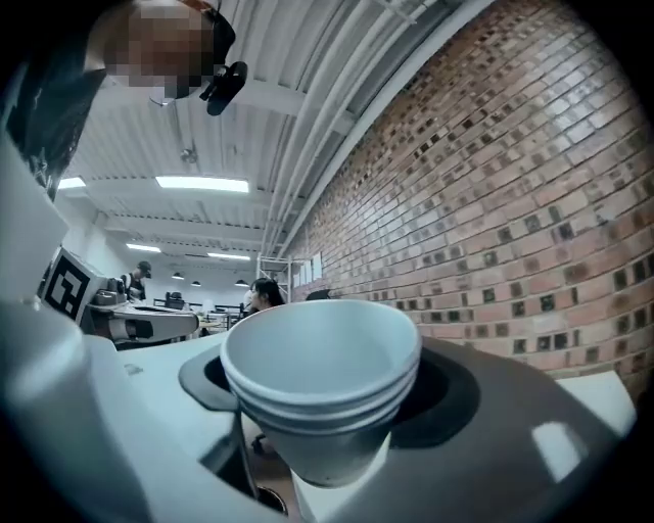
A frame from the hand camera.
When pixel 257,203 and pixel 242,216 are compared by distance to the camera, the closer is pixel 257,203.
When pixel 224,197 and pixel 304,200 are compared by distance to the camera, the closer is pixel 224,197.
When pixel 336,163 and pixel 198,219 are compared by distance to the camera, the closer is pixel 336,163.
